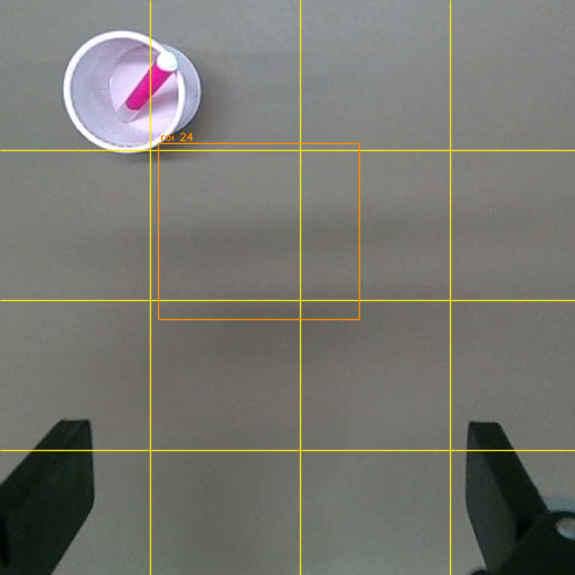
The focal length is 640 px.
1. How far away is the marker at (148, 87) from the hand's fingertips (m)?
0.397
